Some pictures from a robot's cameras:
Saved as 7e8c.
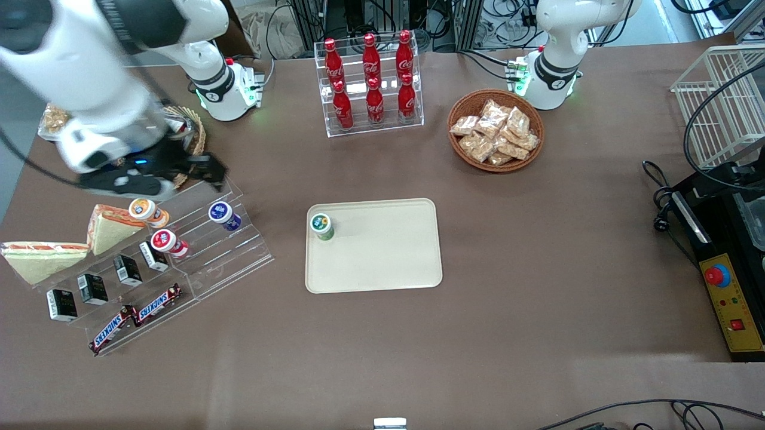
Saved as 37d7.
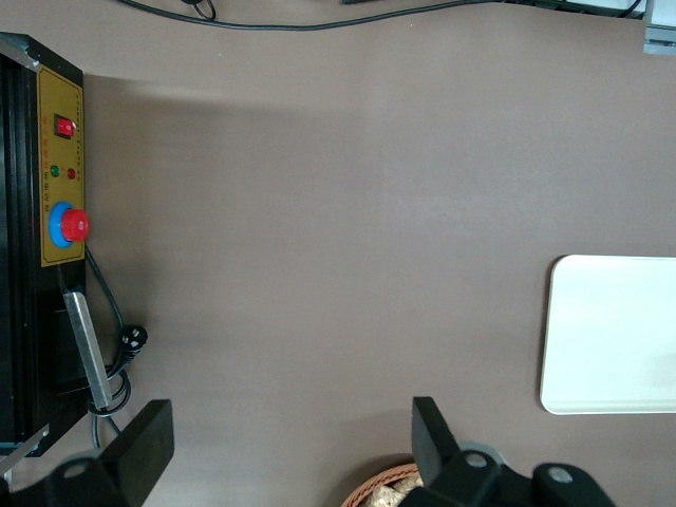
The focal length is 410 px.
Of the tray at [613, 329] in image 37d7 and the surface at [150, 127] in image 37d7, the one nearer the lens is the surface at [150, 127] in image 37d7.
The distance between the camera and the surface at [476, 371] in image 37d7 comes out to 64 cm.
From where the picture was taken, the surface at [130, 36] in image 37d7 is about 53 cm away.
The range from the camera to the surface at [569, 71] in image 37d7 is 60 cm.
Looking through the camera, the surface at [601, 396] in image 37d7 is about 66 cm away.
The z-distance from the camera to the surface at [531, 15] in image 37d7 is 58 cm.
